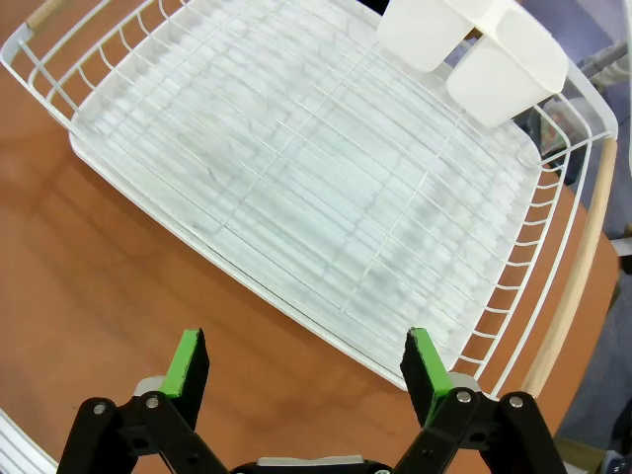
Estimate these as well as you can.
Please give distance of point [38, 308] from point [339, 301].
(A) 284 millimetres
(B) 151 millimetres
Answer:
A
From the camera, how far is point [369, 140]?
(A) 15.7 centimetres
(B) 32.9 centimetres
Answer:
B
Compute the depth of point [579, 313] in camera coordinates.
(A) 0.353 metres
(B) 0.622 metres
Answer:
A
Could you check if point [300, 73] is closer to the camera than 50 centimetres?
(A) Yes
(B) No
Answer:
A
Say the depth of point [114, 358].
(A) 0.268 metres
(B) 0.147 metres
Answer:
A
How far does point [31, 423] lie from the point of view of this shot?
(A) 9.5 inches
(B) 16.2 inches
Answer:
A
